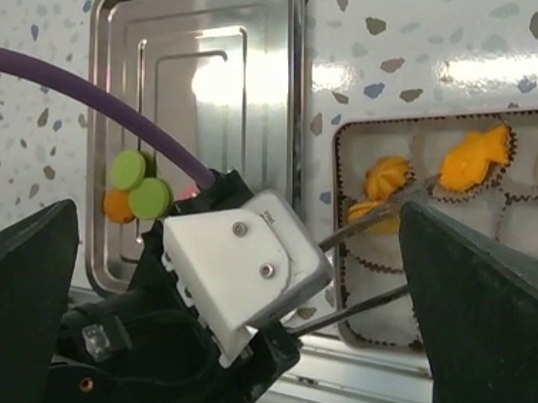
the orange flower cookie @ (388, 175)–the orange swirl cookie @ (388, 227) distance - 4.5 centimeters
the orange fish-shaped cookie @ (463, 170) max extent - 6.4 centimeters
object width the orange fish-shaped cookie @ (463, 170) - 3.0 centimeters
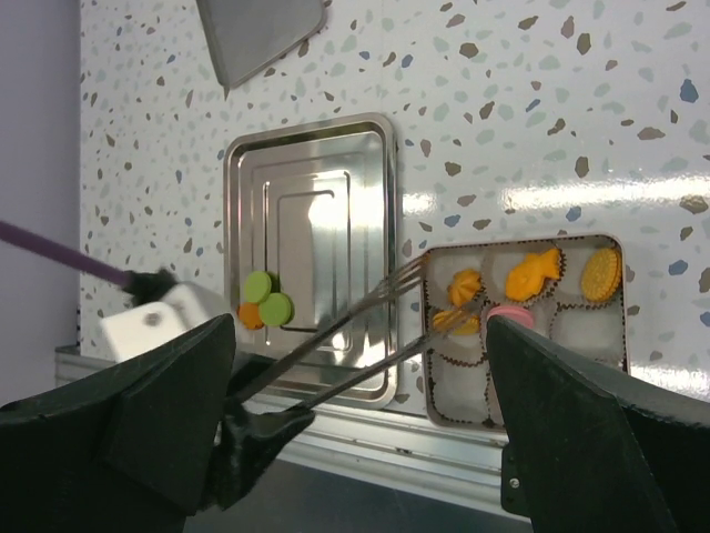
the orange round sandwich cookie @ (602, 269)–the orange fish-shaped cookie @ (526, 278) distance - 6.6 centimeters
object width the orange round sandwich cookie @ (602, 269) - 3.5 centimeters
